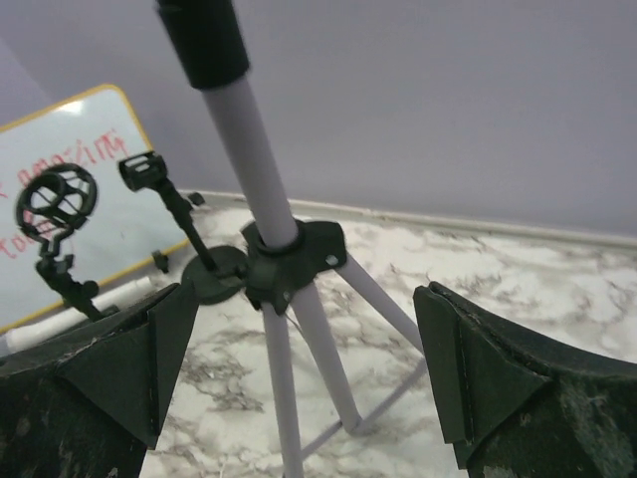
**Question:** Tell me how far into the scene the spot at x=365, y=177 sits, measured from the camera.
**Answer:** Looking through the camera, the spot at x=365, y=177 is about 622 millimetres away.

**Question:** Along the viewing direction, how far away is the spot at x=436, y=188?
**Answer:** From where the picture was taken, the spot at x=436, y=188 is about 590 millimetres away.

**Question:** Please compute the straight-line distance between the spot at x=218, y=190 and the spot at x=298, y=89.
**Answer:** From the spot at x=218, y=190 to the spot at x=298, y=89 it is 315 millimetres.

